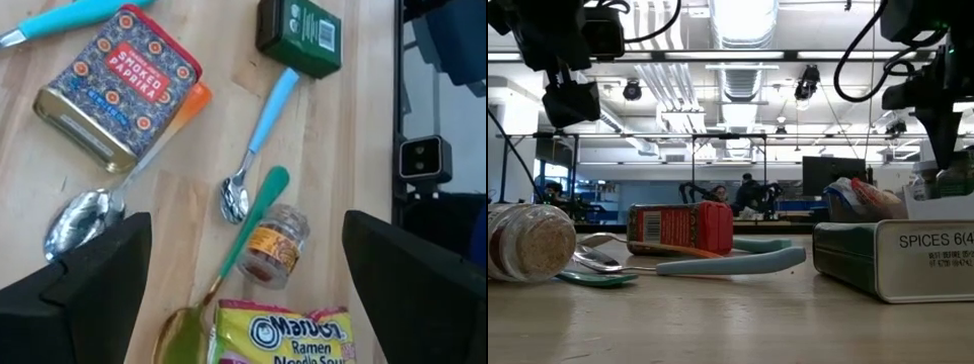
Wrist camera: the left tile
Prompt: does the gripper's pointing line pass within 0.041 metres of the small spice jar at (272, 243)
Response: No

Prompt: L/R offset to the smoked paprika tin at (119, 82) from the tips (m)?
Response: 0.066 metres left

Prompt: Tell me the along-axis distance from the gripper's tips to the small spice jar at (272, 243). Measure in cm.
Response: 12.9 centimetres

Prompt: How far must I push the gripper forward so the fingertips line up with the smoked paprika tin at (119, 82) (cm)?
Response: 11.8 centimetres

